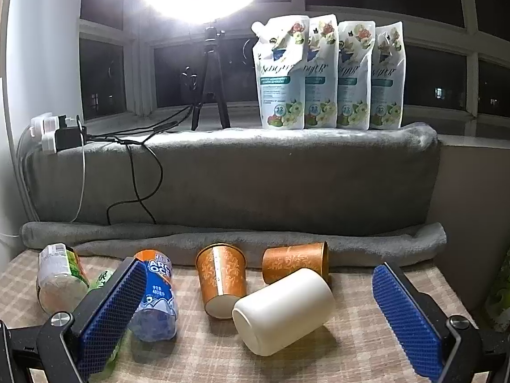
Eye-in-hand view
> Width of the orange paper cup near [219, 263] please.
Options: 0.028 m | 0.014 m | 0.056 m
0.056 m
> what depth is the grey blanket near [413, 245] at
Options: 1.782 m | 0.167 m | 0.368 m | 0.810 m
0.368 m
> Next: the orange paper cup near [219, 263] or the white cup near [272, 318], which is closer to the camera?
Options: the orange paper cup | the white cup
the white cup
